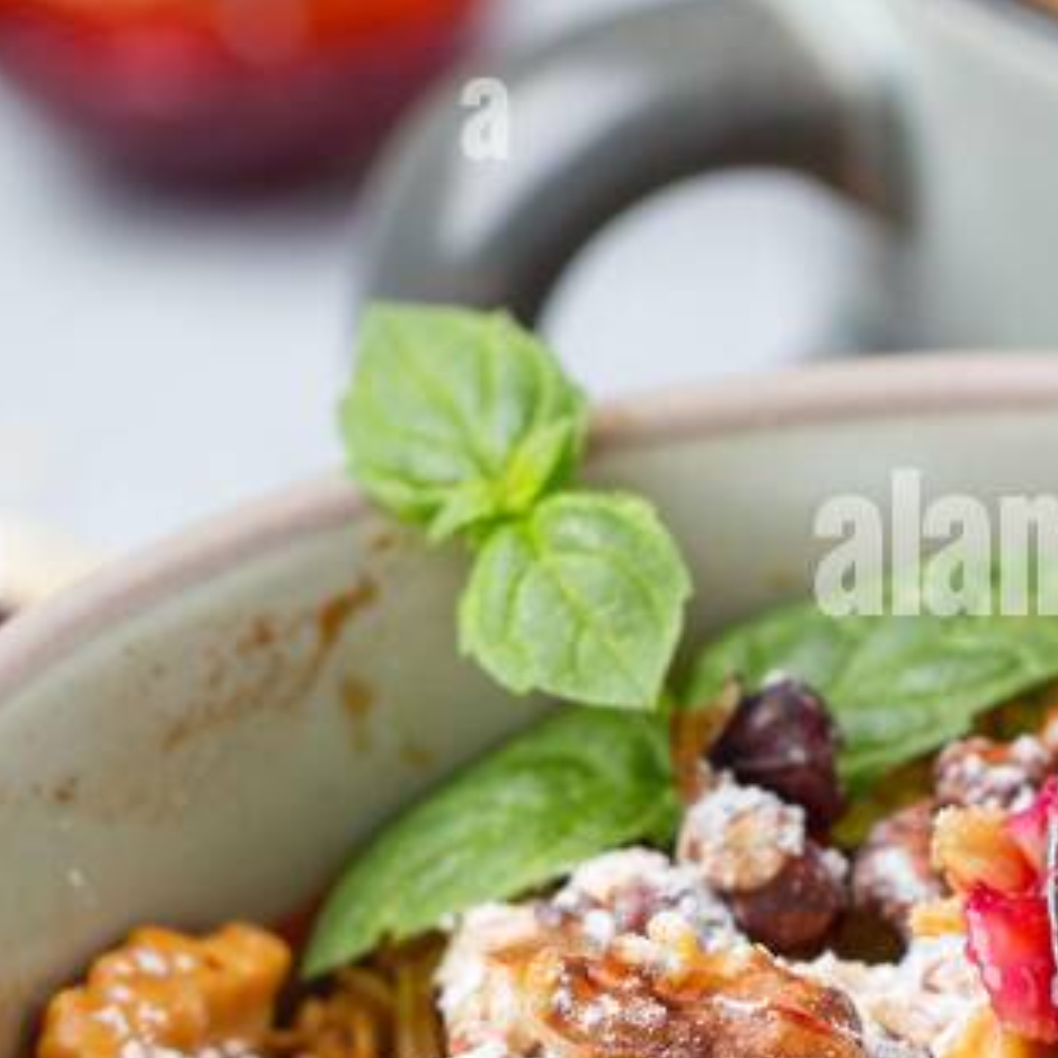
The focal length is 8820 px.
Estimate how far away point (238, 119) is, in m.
0.684
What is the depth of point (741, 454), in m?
0.493
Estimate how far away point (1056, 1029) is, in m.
0.458
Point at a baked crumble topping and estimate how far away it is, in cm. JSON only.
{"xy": [867, 1029], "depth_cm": 46.6}
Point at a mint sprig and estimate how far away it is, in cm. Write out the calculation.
Location: (603, 633)
Edges: (339, 434), (921, 755)
Apparent span = sqrt((921 - 339)^2 + (755 - 434)^2) = 665 px
Physical span ≈ 3.6 cm
Distance from the camera = focal length * physical span / apparent span = 8820 * 3.6 / 665 = 47.7 cm
